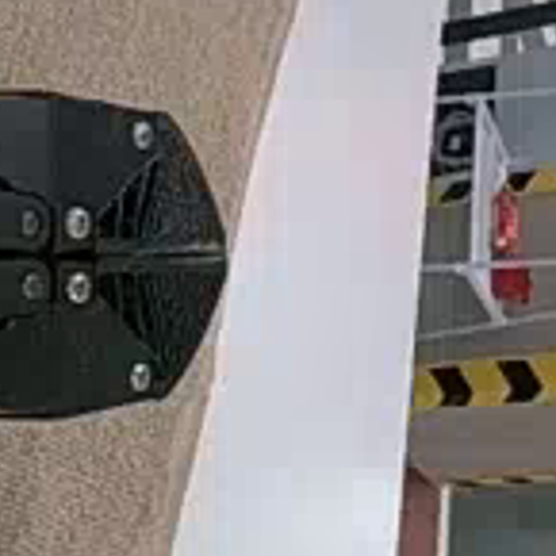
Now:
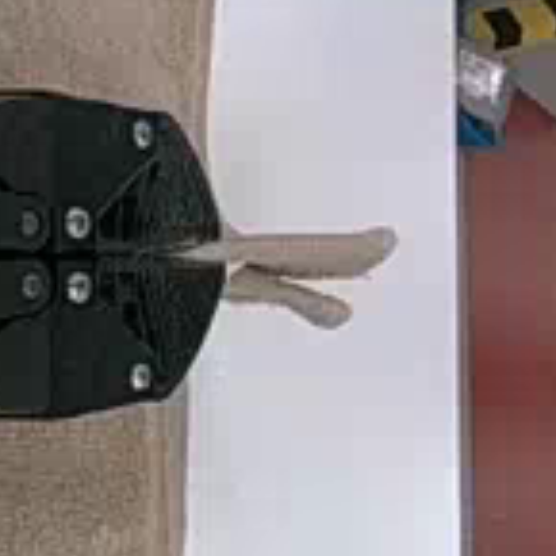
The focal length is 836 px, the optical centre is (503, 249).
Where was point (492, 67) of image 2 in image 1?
hidden
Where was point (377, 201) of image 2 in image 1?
out of view
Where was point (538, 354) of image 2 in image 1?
out of view
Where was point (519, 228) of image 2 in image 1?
out of view
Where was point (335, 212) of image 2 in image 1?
out of view
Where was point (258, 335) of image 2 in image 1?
out of view
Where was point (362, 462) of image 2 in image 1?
out of view
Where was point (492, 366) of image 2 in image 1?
out of view
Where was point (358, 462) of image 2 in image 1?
out of view
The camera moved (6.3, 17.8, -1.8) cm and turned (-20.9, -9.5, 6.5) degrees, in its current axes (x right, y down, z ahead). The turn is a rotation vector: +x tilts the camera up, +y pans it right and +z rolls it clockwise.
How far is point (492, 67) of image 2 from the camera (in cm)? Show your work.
In image 1: hidden, so can't triangulate
Estimated depth ~ 217.9 cm
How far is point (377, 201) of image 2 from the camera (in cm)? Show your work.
In image 1: out of view, so can't triangulate
Estimated depth ~ 43.0 cm
